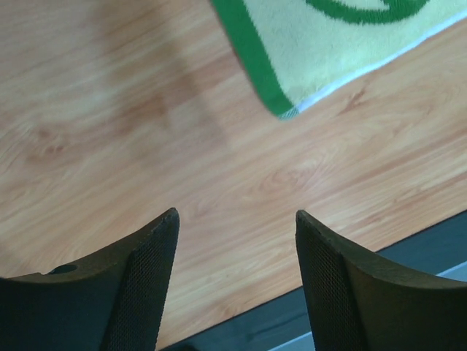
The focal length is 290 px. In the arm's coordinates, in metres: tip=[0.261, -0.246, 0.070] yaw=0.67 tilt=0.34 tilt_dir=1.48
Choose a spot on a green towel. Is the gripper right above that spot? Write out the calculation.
Green towel: at (300, 49)
Where the gripper would land: (216, 158)
Error right in the image ~ 0.050 m
Error up in the image ~ 0.068 m
Image right, in the arm's axes = (cos(yaw), sin(yaw)) = (cos(0.67), sin(0.67)) = (0.784, 0.621)
Image up, in the arm's axes = (-sin(yaw), cos(yaw)) = (-0.621, 0.784)
Move = error right * image right + error up * image up = 0.050 * (0.784, 0.621) + 0.068 * (-0.621, 0.784) = (-0.003, 0.084) m
Target = tip + move = (0.261, -0.246) + (-0.003, 0.084) = (0.258, -0.162) m
Distance to move = sqrt((-0.003)**2 + 0.084**2) = 0.084 m
Lined up (within 0.02 m)? 0.084 >= 0.02, so no
